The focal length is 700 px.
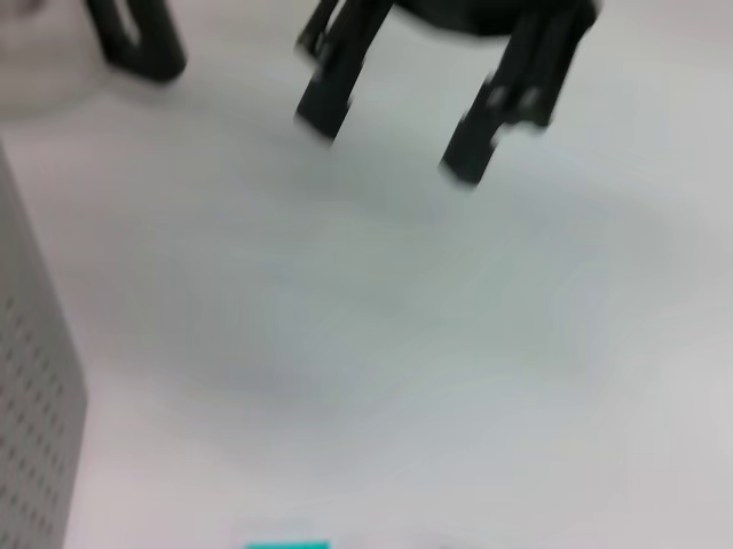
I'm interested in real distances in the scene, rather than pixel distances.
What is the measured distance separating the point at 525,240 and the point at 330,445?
0.477 ft

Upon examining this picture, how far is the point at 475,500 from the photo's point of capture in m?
0.282

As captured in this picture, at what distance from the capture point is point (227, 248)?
32.1cm

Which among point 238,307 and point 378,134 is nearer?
point 238,307

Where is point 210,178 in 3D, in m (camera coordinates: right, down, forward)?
(-0.072, -0.049, 0.339)

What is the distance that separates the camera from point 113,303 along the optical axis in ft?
0.980

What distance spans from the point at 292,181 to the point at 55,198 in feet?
0.357

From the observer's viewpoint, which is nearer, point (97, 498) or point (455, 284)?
point (97, 498)

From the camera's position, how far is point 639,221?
370 mm

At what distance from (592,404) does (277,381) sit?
140mm

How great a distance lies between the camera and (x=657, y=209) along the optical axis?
0.376 m

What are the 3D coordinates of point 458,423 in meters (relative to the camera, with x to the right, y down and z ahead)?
(0.042, 0.062, 0.297)

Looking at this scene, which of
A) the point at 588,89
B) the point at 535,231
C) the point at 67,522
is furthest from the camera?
the point at 588,89

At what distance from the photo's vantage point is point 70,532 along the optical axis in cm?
25.2

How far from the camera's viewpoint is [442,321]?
320mm

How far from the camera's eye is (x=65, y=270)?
30.3 cm

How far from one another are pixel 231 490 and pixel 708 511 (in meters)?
0.198
